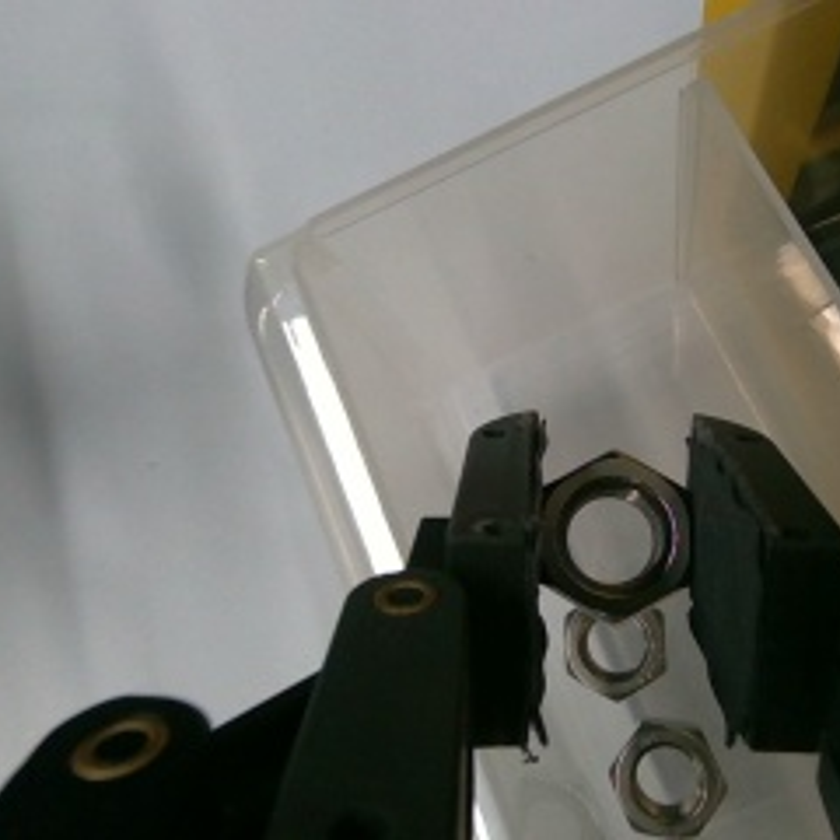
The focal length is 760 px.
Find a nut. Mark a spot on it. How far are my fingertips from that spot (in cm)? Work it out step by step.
Where the fingertips would meet: at (597, 478), depth ≈ 11.2 cm
Nut: at (680, 740), depth ≈ 14.2 cm
Ahead = object depth - fingertip depth = 14.2 - 11.2 = 3.0 cm
Right of the fingertips ≈ 1.8 cm
Down from the fingertips ≈ 5.2 cm
Straight-line distance = √(ahead² + right² + down²) = √(3.0² + 1.8² + 5.2²) = 6.3 cm
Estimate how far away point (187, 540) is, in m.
0.212
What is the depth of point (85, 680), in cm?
20.5
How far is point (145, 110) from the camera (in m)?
0.253
